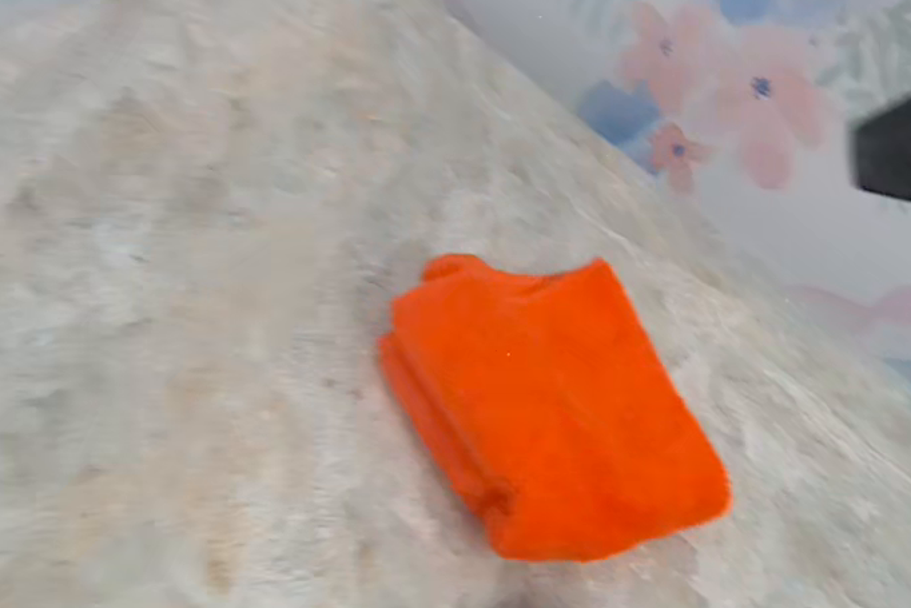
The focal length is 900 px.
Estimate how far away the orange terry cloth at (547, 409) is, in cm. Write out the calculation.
True span ≈ 14.1 cm
Endpoints: (460, 255), (626, 548)
Span in pixels = sqrt((626 - 460)^2 + (548 - 255)^2) = 337 px
Depth = focal length * true span / span in pixels = 900 * 14.1 / 337 = 37.7 cm
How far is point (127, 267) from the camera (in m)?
0.415
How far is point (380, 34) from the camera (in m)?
0.583
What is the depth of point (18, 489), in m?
0.339
